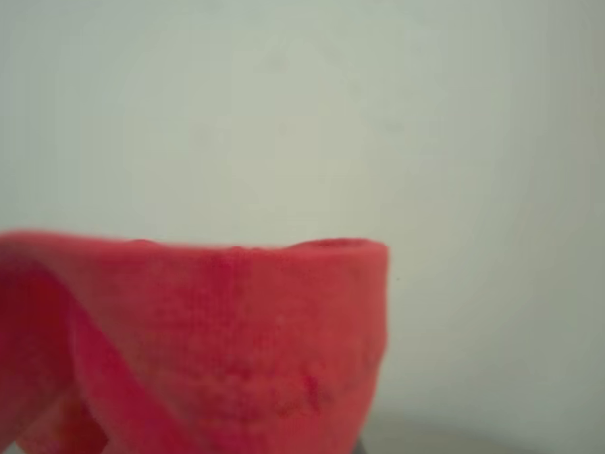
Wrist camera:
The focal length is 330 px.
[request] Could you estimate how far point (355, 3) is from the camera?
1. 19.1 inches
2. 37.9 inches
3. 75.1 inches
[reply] 1. 19.1 inches
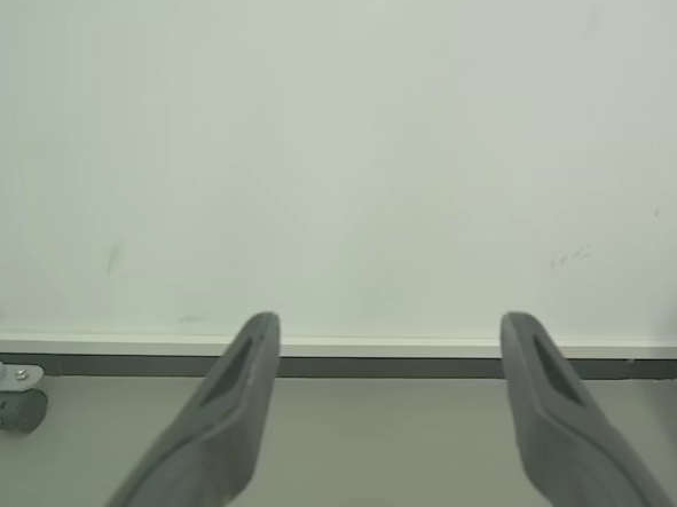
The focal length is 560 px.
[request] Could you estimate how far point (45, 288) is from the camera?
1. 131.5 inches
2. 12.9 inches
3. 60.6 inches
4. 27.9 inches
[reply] 4. 27.9 inches
